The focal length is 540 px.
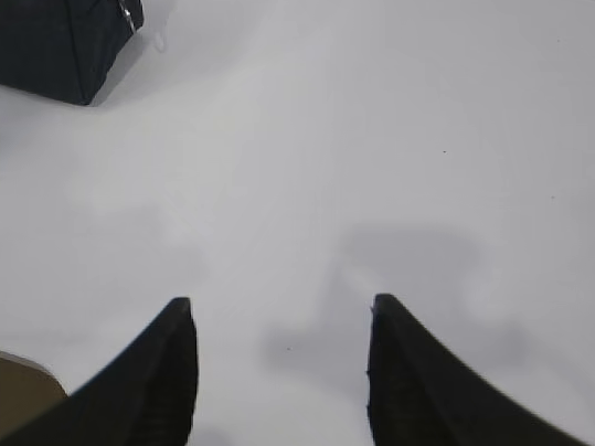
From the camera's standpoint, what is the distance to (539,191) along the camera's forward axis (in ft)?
1.516

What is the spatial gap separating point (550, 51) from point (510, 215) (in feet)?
0.762

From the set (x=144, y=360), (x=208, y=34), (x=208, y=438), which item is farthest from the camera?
(x=208, y=34)

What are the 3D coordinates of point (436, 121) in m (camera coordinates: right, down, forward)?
(0.127, -0.092, 0.498)

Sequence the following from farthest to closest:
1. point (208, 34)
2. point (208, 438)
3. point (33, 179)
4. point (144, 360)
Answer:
point (208, 34) > point (33, 179) > point (208, 438) > point (144, 360)

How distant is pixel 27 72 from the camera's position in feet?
1.456

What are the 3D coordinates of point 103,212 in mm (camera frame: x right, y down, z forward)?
(-147, -8, 407)

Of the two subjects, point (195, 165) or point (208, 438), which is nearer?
point (208, 438)

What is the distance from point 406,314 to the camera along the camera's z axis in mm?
105

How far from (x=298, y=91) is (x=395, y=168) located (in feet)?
0.392

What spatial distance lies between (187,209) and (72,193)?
8.8 centimetres

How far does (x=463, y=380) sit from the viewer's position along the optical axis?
0.085 metres

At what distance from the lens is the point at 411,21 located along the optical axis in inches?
22.72

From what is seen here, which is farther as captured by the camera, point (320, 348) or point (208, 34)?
point (208, 34)

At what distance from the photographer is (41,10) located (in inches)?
15.80

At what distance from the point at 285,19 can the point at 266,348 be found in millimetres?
355

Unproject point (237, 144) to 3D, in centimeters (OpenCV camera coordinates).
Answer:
(-5.1, -6.7, 45.9)

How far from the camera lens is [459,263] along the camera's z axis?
41.4cm

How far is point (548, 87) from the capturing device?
0.538 meters

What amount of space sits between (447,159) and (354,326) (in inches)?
7.20

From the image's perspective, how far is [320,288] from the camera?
1.278 ft

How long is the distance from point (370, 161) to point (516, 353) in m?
0.188

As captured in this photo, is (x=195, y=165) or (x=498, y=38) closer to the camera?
(x=195, y=165)
